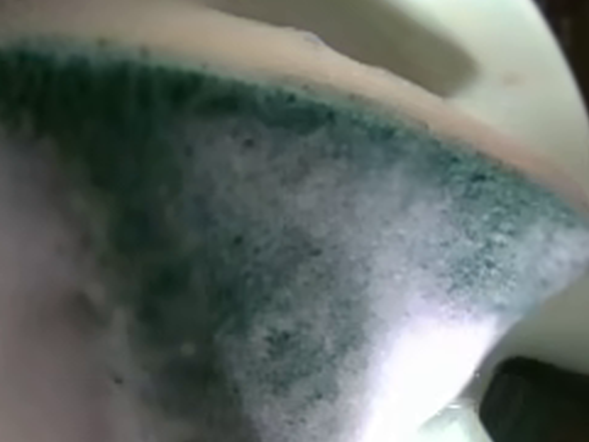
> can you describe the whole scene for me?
a dark green, rough-looking surface with a beige edge fills most of the view, and it's coated in patchy white foam. behind it is a pale, smooth curved surface, and there's a bright glare near the bottom. a black object pokes in at the lower right corner, and the left side is a blurry pinkish patch.
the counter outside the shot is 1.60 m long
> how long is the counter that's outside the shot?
1.60 m
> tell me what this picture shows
it's a blurry close-up of a dark green, sponge-like surface covered in whitish foam, with a pale curved surface behind it.
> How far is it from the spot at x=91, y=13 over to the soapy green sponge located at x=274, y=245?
~3.1cm
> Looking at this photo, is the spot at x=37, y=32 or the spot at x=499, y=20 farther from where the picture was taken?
the spot at x=499, y=20
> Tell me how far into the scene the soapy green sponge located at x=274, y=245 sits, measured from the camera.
~8.4cm
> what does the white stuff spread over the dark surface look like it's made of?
soap suds or foam
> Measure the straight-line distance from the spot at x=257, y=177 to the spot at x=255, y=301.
~1.3cm
